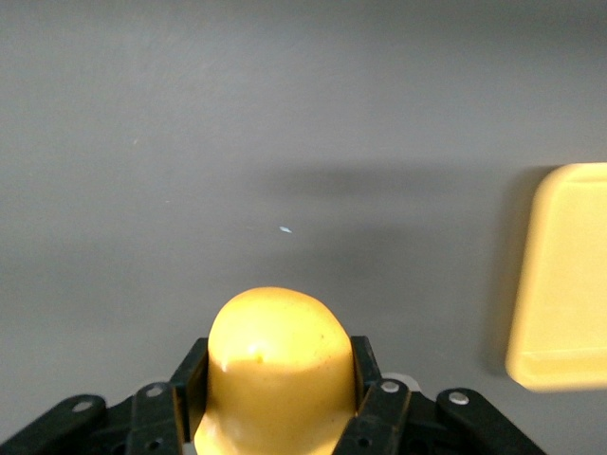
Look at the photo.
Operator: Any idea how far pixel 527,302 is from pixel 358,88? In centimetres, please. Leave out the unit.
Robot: 29
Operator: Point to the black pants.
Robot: not in frame
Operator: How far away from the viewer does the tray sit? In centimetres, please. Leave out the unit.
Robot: 41
